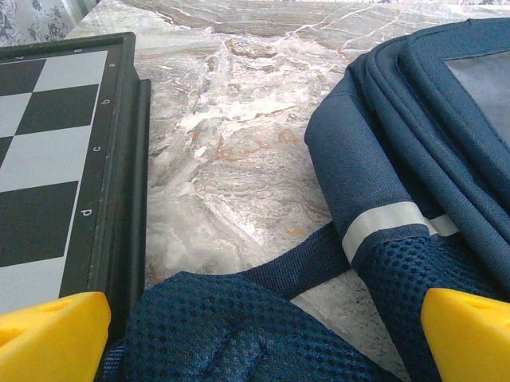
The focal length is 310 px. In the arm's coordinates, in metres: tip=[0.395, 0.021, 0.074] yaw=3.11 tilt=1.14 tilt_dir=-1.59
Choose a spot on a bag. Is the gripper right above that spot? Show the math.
Bag: pixel (398, 159)
Where the gripper would land: (264, 336)
Offset right in the picture ≈ 0.067 m
Offset up in the picture ≈ 0.079 m
Picture right, in the arm's axes = (cos(yaw), sin(yaw)) = (cos(3.11), sin(3.11)) = (-1.000, 0.032)
Picture up, in the arm's axes = (-sin(yaw), cos(yaw)) = (-0.032, -1.000)
Move = offset right · picture right + offset up · picture up = 0.067 · (-1.000, 0.032) + 0.079 · (-0.032, -1.000) = (-0.070, -0.077) m
Goal = tip + move = (0.395, 0.021) + (-0.070, -0.077) = (0.325, -0.056) m
Distance to move = √((-0.070)² + (-0.077)²) = 0.104 m
Lined up (within 0.02 m)? 0.104 ≥ 0.02, so no
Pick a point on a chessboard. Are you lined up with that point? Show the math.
Chessboard: pixel (56, 151)
Where the gripper would land: (264, 336)
Offset right in the picture ≈ -0.107 m
Offset up in the picture ≈ 0.084 m
Picture right, in the arm's axes = (cos(yaw), sin(yaw)) = (cos(3.11), sin(3.11)) = (-1.000, 0.032)
Picture up, in the arm's axes = (-sin(yaw), cos(yaw)) = (-0.032, -1.000)
Move = offset right · picture right + offset up · picture up = -0.107 · (-1.000, 0.032) + 0.084 · (-0.032, -1.000) = (0.104, -0.087) m
Goal = tip + move = (0.395, 0.021) + (0.104, -0.087) = (0.499, -0.066) m
Distance to move = √(0.104² + (-0.087)²) = 0.136 m
Lined up (within 0.02 m)? 0.136 ≥ 0.02, so no
